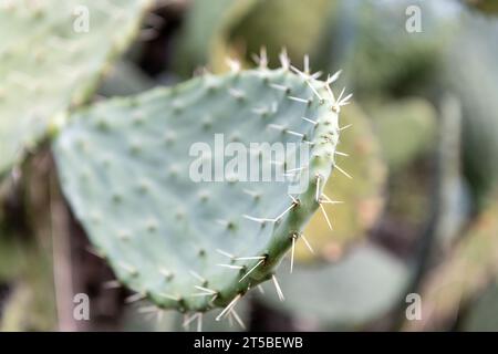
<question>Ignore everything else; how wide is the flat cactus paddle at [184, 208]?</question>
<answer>About 0.164 m.</answer>
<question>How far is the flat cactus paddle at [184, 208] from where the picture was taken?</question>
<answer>About 0.886 m.</answer>
